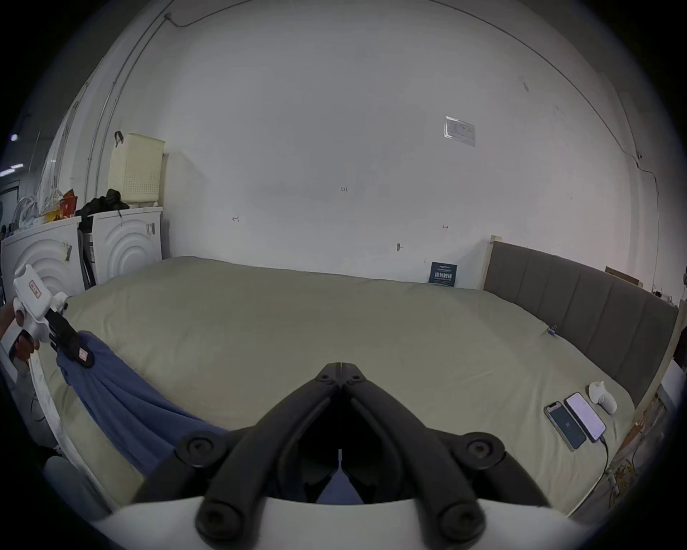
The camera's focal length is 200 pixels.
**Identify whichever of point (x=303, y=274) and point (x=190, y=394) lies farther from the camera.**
point (x=303, y=274)

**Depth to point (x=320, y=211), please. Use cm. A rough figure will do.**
108 centimeters

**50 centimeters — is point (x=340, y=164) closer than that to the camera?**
no

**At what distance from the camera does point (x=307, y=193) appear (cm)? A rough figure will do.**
106 centimeters

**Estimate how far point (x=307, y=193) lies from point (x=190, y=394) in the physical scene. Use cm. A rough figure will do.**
104 centimeters

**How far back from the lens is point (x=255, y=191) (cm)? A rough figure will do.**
106 centimeters

